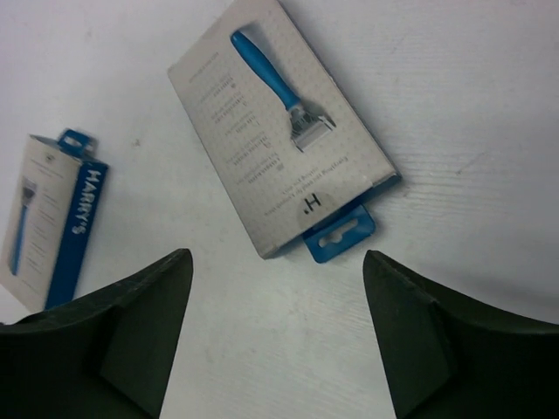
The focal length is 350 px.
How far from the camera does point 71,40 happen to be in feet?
1.411

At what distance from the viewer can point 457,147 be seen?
22.3cm

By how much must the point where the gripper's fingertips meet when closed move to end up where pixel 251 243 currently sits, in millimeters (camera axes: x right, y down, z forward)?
(-20, 12, 145)

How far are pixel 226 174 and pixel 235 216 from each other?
0.161ft

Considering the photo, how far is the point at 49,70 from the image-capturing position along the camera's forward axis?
17.73 inches

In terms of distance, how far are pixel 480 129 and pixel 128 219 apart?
331mm

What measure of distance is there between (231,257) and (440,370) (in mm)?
240

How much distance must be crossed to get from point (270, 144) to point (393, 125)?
88 millimetres

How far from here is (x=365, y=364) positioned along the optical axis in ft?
0.804

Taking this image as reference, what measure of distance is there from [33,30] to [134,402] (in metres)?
0.570

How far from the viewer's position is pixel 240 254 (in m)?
0.298

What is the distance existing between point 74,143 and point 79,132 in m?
0.026

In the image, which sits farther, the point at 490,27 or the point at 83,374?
the point at 490,27

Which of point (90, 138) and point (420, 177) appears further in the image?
point (90, 138)

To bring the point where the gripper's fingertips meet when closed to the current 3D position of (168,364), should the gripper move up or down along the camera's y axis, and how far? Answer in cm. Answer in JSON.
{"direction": "down", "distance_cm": 3.6}

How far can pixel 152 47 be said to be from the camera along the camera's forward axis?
14.20 inches

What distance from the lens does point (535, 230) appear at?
202mm

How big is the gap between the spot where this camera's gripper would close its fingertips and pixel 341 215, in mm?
98

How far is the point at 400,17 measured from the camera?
243mm

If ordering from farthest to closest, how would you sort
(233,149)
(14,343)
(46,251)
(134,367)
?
(46,251) > (233,149) > (134,367) > (14,343)

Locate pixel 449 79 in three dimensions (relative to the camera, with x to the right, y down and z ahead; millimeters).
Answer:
(114, -86, 227)

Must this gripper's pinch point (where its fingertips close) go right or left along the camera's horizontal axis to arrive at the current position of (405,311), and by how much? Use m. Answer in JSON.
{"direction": "right", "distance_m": 0.039}

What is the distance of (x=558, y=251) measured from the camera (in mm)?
197

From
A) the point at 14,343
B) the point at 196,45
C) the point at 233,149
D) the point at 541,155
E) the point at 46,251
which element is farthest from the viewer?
the point at 46,251

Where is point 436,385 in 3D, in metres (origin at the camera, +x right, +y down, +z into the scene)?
(0.036, 0.040, 0.078)

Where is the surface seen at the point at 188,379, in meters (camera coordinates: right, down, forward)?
(-0.084, 0.160, 0.320)

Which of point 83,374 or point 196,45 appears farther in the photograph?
point 196,45
